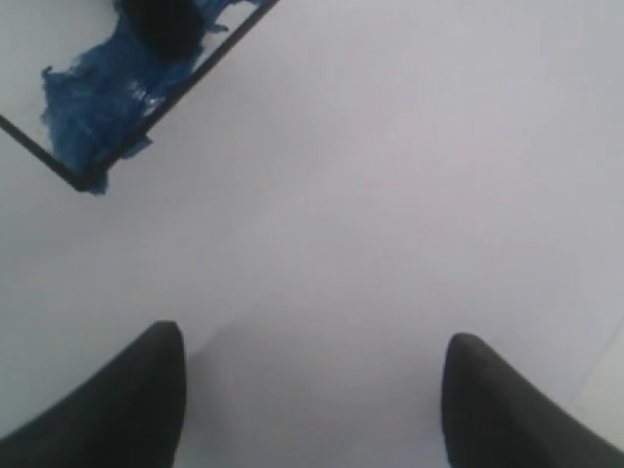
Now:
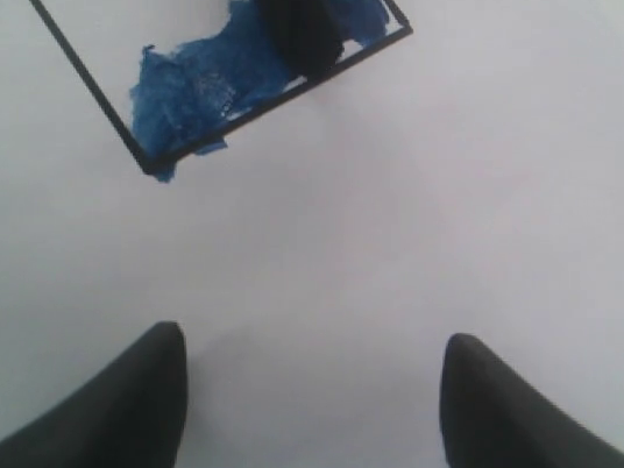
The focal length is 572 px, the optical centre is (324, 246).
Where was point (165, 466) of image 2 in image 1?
on the gripper
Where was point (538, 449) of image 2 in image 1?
on the gripper
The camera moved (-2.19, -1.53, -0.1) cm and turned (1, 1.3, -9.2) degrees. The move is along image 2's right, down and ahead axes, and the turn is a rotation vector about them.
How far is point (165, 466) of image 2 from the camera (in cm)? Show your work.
Match in image 1: it moves with the camera, so can't triangulate
Depth by eye ≈ 10.7 cm
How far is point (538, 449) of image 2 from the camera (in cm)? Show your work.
Match in image 1: it moves with the camera, so can't triangulate
Depth by eye ≈ 8.0 cm
